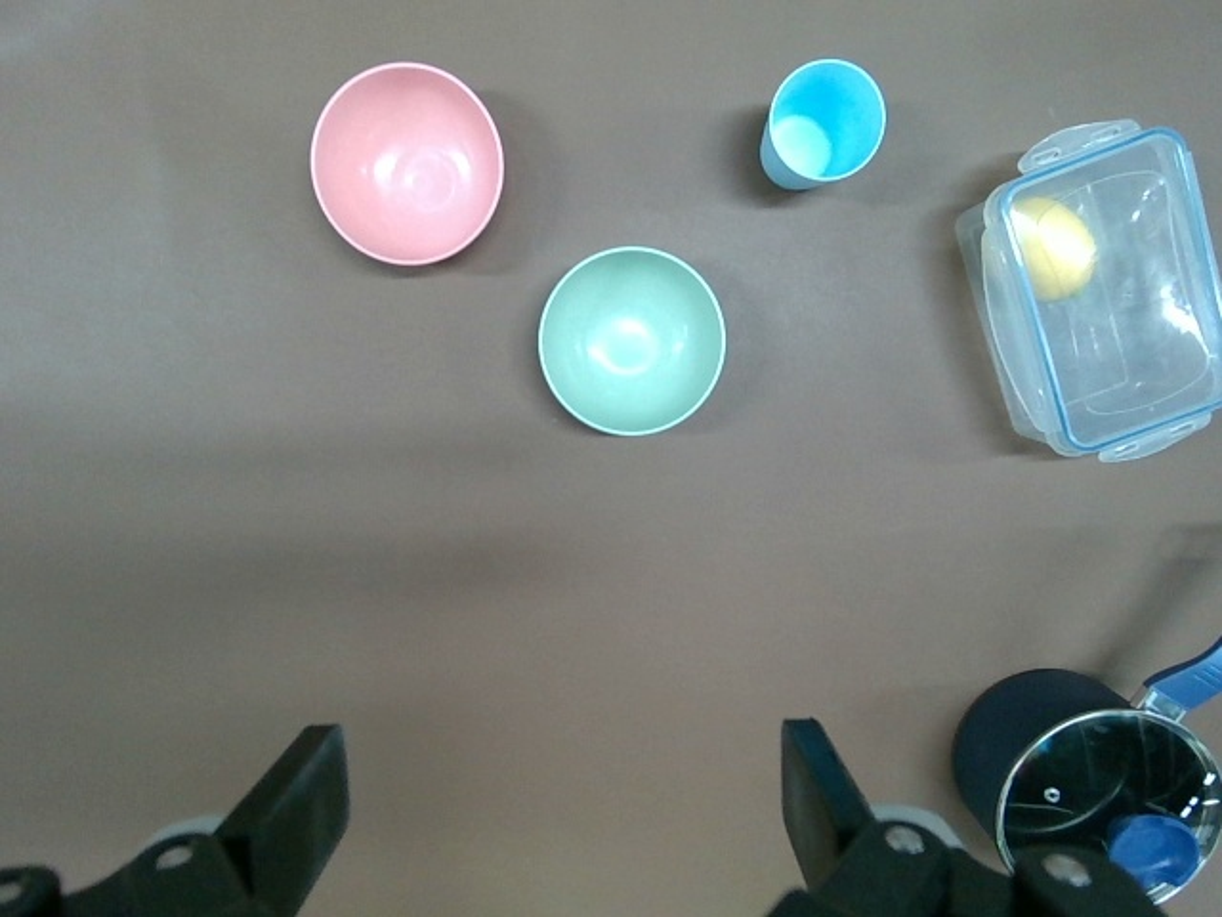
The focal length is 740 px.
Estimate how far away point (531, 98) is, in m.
0.553
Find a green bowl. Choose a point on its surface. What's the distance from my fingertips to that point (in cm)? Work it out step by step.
Where the fingertips would meet: at (567, 730), depth ≈ 16.4 cm
Green bowl: at (631, 329), depth ≈ 57.8 cm
Forward = object depth - fingertip depth = 57.8 - 16.4 = 41.4 cm
Right of the fingertips ≈ 2.3 cm
Down from the fingertips ≈ -16.3 cm
Total distance = √(forward² + right² + down²) = √(41.4² + 2.3² + (-16.3)²) = 44.6 cm
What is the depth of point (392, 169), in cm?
55.2
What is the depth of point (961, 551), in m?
0.611
